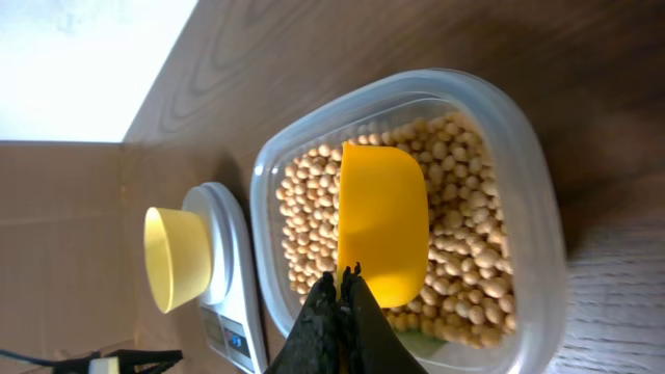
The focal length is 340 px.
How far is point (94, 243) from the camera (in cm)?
99.3
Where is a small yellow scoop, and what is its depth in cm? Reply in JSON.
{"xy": [384, 221], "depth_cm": 11.2}
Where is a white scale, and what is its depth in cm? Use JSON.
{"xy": [227, 300], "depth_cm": 38.8}
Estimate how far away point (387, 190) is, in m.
0.116
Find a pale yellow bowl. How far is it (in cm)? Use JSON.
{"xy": [177, 242], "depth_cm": 34.7}
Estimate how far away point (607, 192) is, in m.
0.132
